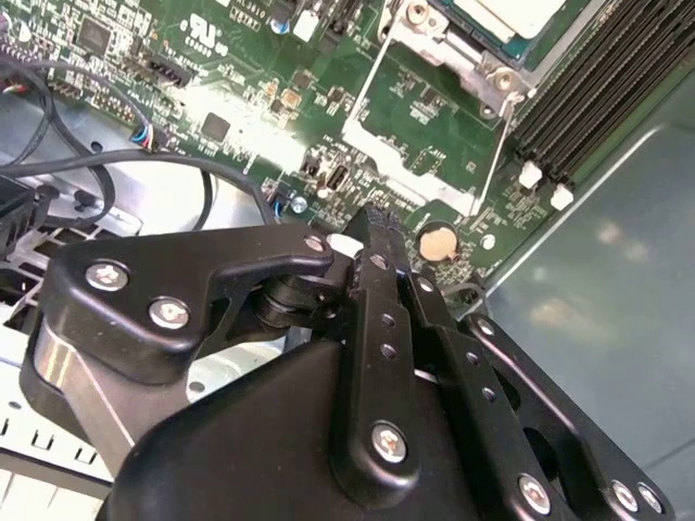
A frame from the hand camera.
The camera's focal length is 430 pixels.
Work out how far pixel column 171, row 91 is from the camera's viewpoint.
19 centimetres.
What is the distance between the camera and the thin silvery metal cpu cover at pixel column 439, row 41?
17 centimetres.
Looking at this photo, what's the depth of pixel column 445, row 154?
20 centimetres.
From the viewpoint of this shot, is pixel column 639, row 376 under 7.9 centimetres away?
No.
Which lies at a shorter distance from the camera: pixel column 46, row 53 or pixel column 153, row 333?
Pixel column 153, row 333.
